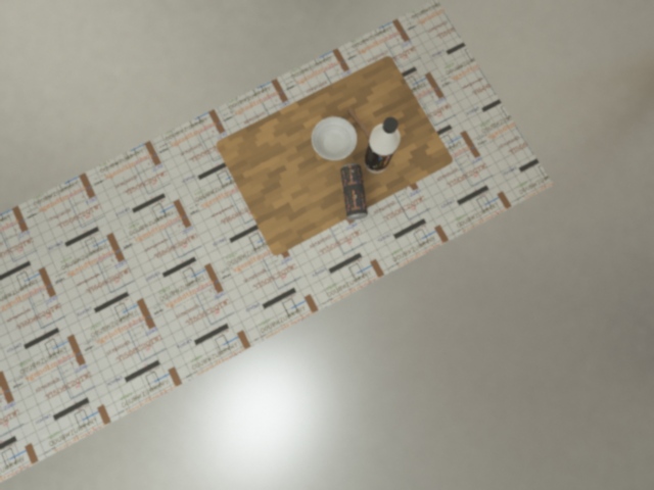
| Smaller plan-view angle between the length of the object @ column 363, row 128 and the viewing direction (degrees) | 36 |
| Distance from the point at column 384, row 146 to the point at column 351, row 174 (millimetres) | 125 |
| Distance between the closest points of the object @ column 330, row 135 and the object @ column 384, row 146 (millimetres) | 31 |
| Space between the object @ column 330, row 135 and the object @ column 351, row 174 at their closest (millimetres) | 21 |
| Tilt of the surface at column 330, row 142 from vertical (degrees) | 89 |
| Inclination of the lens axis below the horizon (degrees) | 83 |
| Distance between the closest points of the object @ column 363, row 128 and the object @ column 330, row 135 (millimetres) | 31 |
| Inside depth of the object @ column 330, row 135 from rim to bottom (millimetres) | 28 |
